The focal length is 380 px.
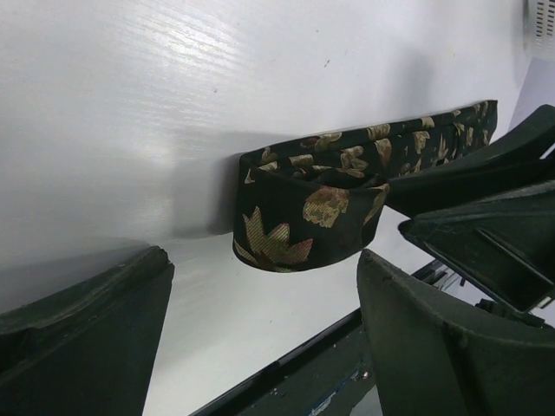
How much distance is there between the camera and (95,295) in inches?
3.63

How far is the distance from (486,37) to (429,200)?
29.5 centimetres

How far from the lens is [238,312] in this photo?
0.677ft

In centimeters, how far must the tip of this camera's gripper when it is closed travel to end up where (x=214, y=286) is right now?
4.7

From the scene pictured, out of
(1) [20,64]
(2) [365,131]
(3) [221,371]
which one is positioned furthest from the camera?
(2) [365,131]

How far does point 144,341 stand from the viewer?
119mm

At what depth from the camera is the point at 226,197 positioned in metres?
0.171

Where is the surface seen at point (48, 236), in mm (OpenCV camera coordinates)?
(-71, 9, 115)

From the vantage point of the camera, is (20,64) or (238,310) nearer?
(20,64)

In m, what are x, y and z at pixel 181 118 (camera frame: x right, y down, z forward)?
(-0.036, -0.033, 0.140)

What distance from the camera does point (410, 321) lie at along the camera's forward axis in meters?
0.086

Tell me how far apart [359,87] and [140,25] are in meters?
0.151

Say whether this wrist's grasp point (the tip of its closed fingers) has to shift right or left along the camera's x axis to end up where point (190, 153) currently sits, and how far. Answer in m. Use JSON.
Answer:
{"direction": "left", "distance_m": 0.028}

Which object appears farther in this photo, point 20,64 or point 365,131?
point 365,131

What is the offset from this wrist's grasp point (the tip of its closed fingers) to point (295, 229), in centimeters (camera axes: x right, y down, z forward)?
(1.3, -1.0, 0.3)

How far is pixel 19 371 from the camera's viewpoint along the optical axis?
0.062 meters

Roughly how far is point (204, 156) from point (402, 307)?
0.098 metres

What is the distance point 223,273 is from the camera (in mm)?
186

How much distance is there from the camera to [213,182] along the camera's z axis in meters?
0.163

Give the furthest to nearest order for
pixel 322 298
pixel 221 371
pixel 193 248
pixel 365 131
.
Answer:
pixel 322 298, pixel 365 131, pixel 221 371, pixel 193 248

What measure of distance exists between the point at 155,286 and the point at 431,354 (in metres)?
0.090

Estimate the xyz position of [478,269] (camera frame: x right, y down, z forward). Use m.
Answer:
(0.110, 0.034, 0.205)

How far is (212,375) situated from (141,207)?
116mm

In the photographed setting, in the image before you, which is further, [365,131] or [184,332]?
[365,131]

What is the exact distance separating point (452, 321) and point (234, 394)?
0.199 meters

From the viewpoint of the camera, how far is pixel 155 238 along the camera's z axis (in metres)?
0.147

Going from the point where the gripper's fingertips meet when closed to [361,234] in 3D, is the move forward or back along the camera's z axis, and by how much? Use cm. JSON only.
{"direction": "forward", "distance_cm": 2.3}
